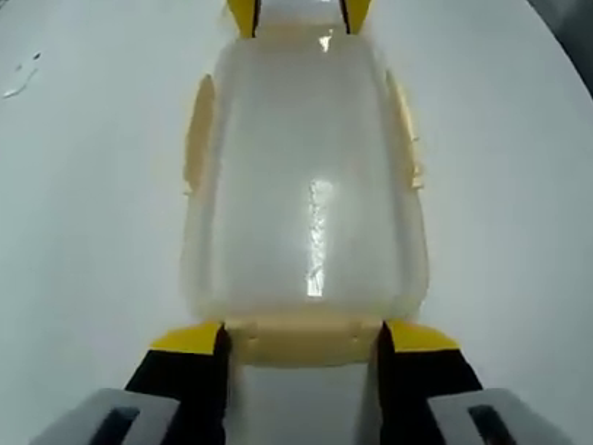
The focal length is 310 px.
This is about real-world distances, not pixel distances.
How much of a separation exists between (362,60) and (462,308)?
152mm

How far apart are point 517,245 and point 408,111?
0.096 meters

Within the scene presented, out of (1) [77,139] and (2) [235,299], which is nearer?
(2) [235,299]

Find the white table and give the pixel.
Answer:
(45,207)

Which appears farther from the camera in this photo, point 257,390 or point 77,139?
point 77,139

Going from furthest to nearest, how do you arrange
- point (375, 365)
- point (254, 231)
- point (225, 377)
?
point (254, 231) > point (375, 365) > point (225, 377)

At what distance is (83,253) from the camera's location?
0.147m

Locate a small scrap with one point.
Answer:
[19,79]

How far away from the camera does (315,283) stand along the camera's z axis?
0.416 ft

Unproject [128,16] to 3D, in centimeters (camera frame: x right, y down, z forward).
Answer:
(-17.4, -19.6, 22.4)

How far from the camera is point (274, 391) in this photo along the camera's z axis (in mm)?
121

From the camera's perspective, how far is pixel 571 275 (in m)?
0.122

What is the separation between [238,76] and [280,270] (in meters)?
0.117

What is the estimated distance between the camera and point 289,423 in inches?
4.54

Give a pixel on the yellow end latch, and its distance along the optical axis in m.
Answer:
[300, 347], 0.113 m

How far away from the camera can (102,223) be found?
0.499 ft

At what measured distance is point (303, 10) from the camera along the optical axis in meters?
0.200

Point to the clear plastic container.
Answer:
(300, 207)

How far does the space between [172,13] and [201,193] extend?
0.195 metres

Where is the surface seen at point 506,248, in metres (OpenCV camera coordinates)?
(0.107, 0.017, 0.132)

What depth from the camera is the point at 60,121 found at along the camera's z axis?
18.4 cm
